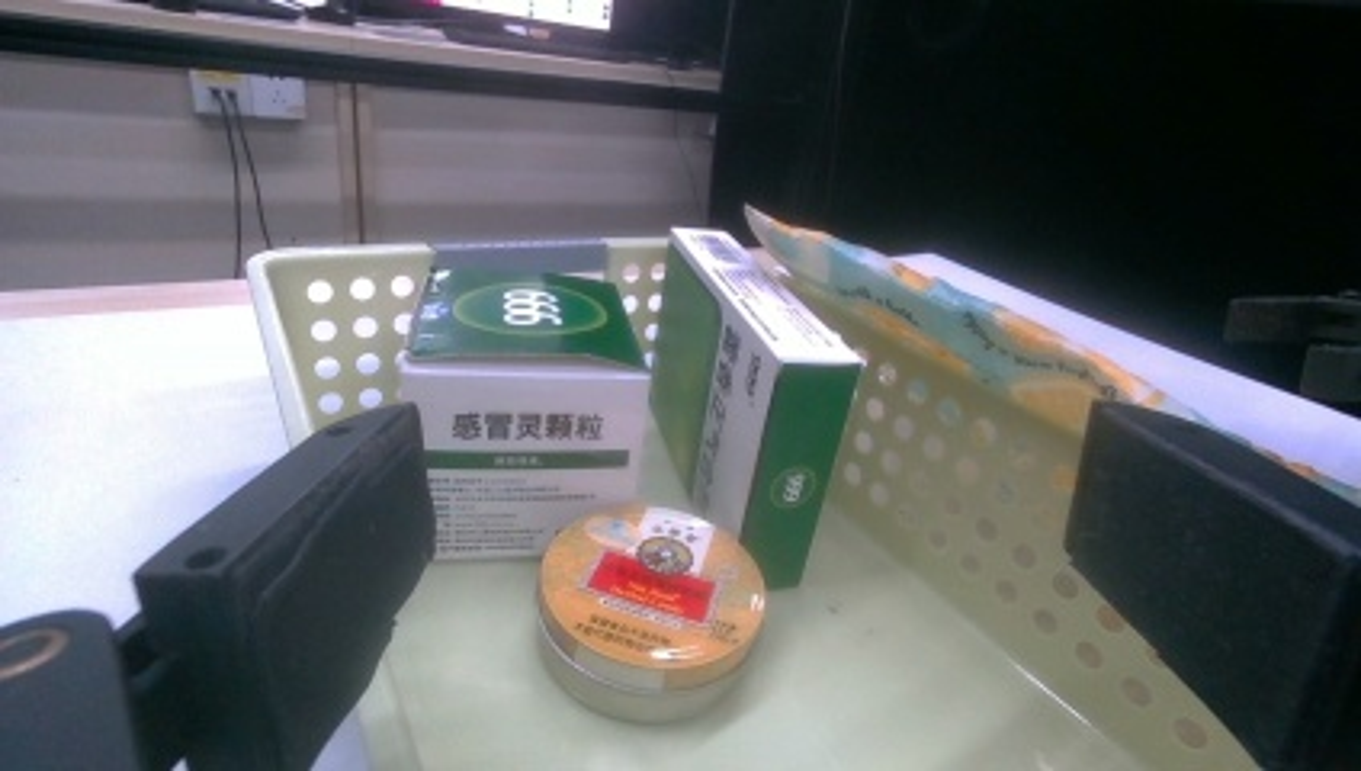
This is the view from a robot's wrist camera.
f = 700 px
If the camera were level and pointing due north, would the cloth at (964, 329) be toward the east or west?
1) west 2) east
2
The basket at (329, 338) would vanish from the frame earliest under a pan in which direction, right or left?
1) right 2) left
1
